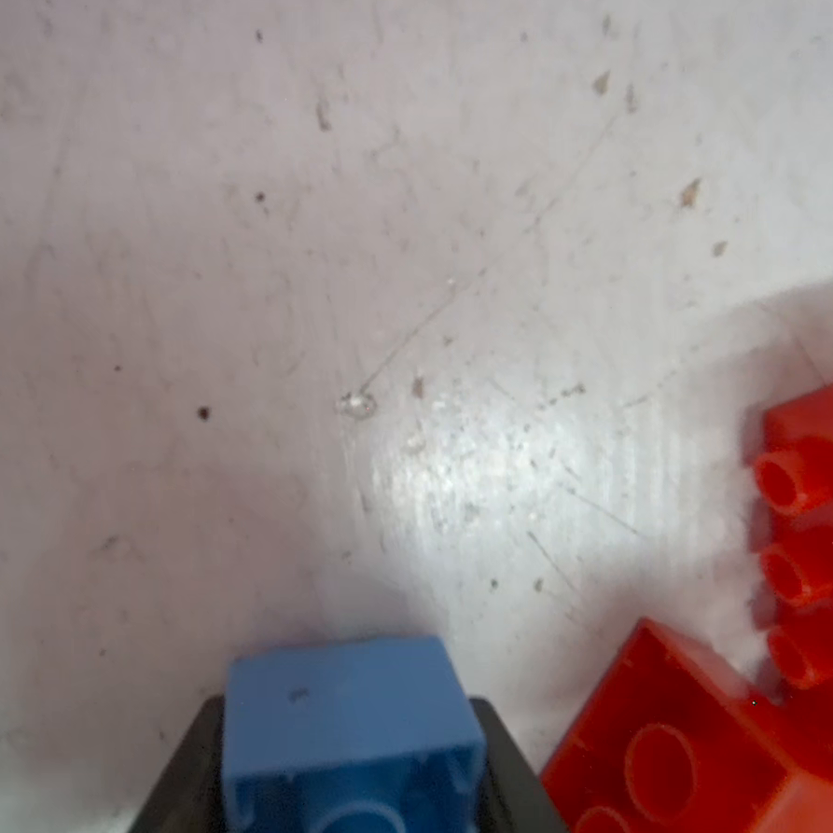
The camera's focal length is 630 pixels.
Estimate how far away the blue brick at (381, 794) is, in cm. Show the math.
Physical span ≈ 3.1 cm
Opposite edges: (223, 794), (477, 794)
Span in the image = 477 − 223 = 254 px
Distance = focal length × physical span ÷ span in the image = 630 × 3.1 ÷ 254 = 7.7 cm
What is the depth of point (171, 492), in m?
0.09
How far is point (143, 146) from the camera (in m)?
0.08
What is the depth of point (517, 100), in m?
0.08
